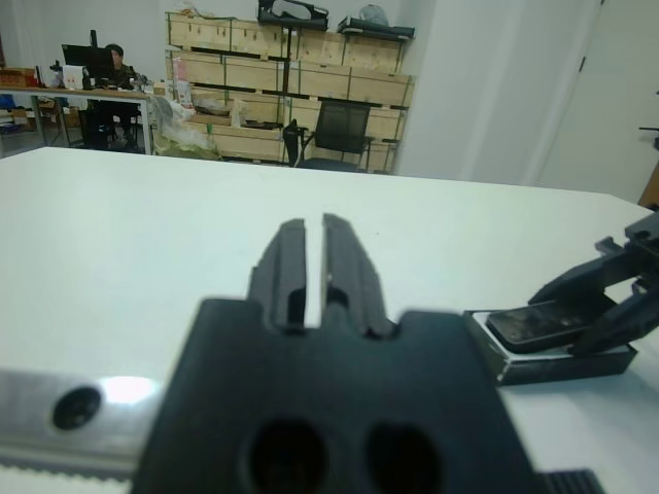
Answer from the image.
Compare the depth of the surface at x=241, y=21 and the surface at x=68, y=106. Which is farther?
surface at x=68, y=106
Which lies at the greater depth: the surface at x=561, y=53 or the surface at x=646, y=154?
surface at x=561, y=53
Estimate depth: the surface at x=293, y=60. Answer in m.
2.75
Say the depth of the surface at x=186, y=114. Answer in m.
2.54
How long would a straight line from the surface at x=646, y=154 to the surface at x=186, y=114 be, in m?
3.49
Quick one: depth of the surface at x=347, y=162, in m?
2.75
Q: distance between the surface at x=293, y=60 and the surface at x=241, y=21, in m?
0.58
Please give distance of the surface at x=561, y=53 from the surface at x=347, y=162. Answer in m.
2.00
